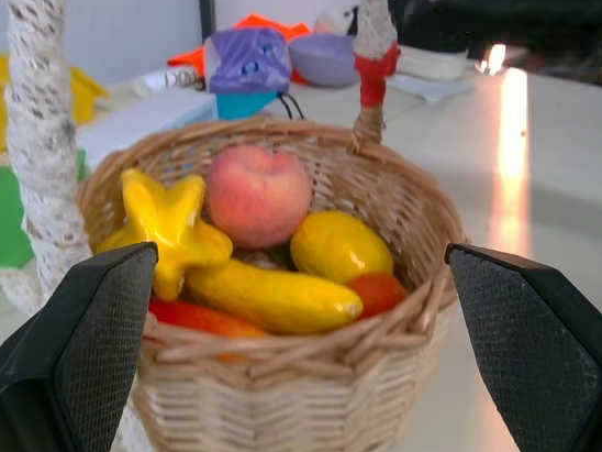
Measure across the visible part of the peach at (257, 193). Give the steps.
Physical span ≈ 6.4 cm
Edges: (246, 247), (267, 149)
Apparent span = √((267 - 246)² + (247 - 149)²) = 100 px
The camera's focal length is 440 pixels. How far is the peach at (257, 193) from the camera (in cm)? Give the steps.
Depth = focal length × physical span / apparent span = 440 × 6.4 / 100 = 28.2 cm
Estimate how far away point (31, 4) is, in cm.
11.1
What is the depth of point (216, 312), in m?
0.221
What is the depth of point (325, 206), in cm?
30.7
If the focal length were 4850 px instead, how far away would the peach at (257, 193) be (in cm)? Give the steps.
Depth = focal length × physical span / apparent span = 4850 × 6.4 / 100 = 310.4 cm
